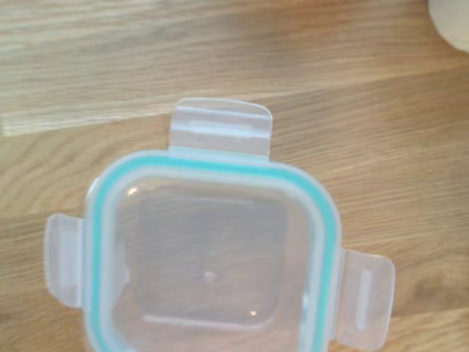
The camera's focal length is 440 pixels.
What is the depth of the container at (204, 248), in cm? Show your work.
Real size ≈ 18.8 cm
Opposite edges: (47, 225), (340, 225)
Size in the image = 340 - 47 = 293 px
Depth = focal length * real size / size in the image = 440 * 18.8 / 293 = 28.2 cm
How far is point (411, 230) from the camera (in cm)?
28.3
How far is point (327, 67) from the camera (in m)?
0.268
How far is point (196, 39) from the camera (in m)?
0.266
